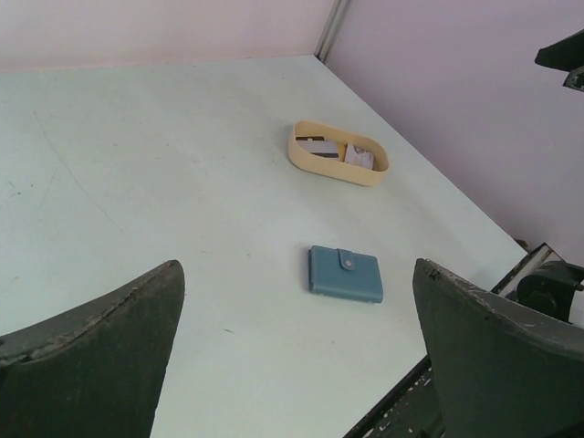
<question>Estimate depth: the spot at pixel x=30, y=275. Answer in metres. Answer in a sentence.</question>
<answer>Looking through the camera, the spot at pixel x=30, y=275 is about 0.430 m away.</answer>
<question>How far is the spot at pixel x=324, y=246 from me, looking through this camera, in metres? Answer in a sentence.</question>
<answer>The spot at pixel x=324, y=246 appears at a camera distance of 0.599 m.</answer>
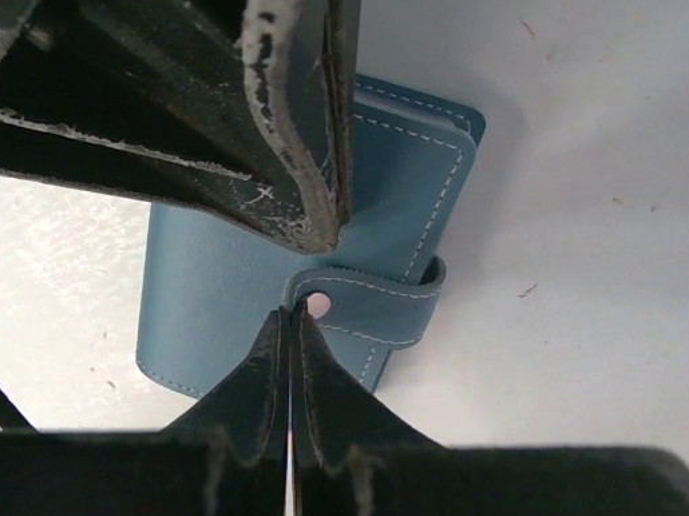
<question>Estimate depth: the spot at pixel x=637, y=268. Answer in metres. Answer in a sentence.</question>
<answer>Looking through the camera, the spot at pixel x=637, y=268 is about 0.157 m away.</answer>
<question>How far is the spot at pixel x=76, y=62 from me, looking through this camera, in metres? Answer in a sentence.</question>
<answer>The spot at pixel x=76, y=62 appears at a camera distance of 0.078 m.</answer>
